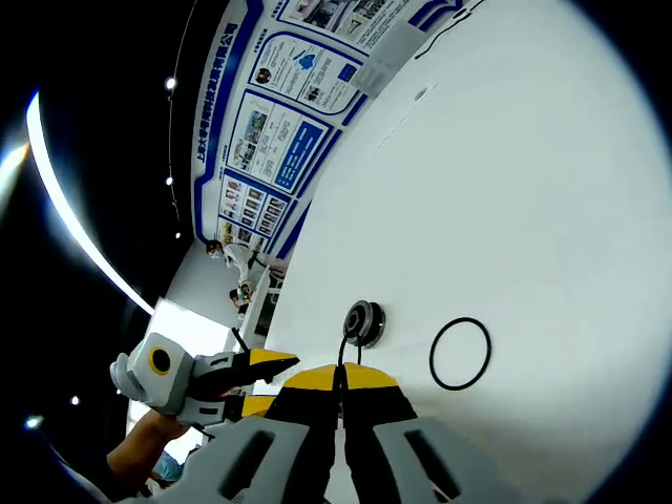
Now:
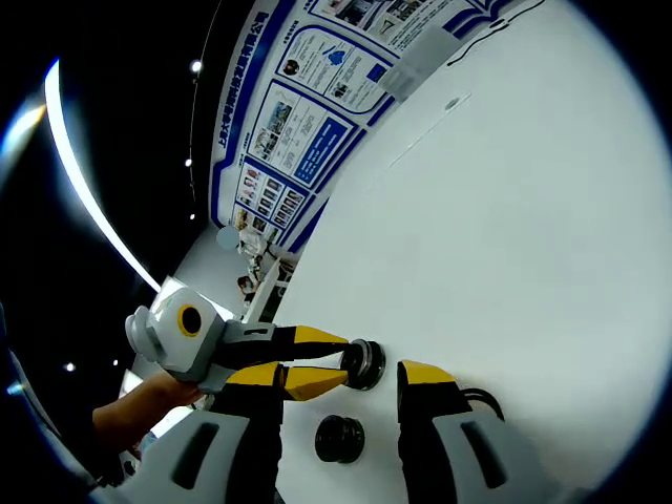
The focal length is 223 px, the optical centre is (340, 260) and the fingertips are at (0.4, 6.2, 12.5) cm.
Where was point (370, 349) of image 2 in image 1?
[371, 308]
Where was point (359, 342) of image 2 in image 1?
[361, 304]
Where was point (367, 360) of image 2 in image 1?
[369, 319]
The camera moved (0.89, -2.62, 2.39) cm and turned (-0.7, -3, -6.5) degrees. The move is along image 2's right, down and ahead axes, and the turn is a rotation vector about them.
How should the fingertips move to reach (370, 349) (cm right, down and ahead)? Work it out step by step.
Same point in image 1: (371, 308)
Lens distortion: too large to triangulate
Depth by eye ≈ 16.0 cm
Right of the camera ≈ 2.3 cm
Down from the camera ≈ 6.8 cm
Offset = (right, down, depth) - fingertips = (2.3, 6.8, 16.0) - (0.4, 6.2, 12.5) = (1.9, 0.6, 3.5) cm
Between the fingers? no
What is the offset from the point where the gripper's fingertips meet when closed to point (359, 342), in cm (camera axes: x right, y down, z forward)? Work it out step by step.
Same point in image 1: (361, 304)
Lens distortion: too large to triangulate
Depth by eye ≈ 17.2 cm
Right of the camera ≈ 1.6 cm
Down from the camera ≈ 6.7 cm
Offset = (right, down, depth) - fingertips = (1.6, 6.7, 17.2) - (0.4, 6.2, 12.5) = (1.2, 0.5, 4.7) cm
Between the fingers? no
